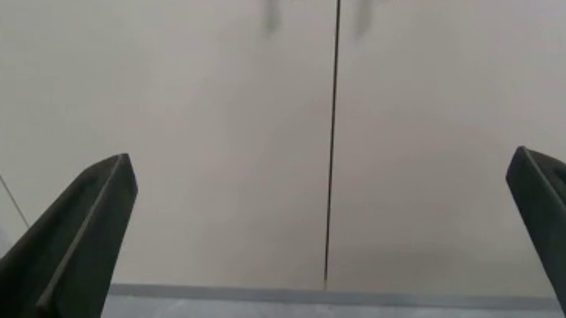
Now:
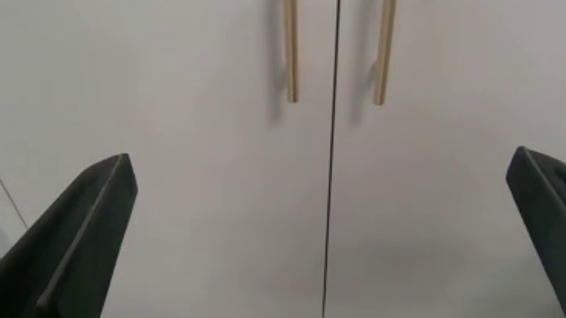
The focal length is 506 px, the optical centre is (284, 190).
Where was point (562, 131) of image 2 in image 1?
out of view
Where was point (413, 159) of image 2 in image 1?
[424, 93]
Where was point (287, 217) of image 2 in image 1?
[286, 167]
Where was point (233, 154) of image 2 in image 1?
[225, 89]
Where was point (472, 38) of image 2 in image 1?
out of view
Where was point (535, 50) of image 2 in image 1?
out of view
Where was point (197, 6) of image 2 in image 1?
out of view
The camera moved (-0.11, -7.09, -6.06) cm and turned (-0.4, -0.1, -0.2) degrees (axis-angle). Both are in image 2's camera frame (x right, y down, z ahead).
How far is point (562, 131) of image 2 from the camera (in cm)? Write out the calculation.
In image 1: out of view, so can't triangulate
Depth by eye ≈ 57.2 cm
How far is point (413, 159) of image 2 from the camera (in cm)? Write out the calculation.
In image 1: (424, 93)
Lens distortion: small
Corrected for the turn = (424, 93) rotated by (0.4, 0.1, 0.2) degrees = (425, 90)
Shift in y = 90 - 159 = -69 px
Pixels from centre = 90 - 190 = -100 px
Depth = (focal length · move down - pixels from centre · move ahead) / shift = (506 · (-7.09) - (-100) · (-6.06)) / (-69) = (-3587.54 - 606) / (-69) = -4193.54 / (-69) = 60.8 cm
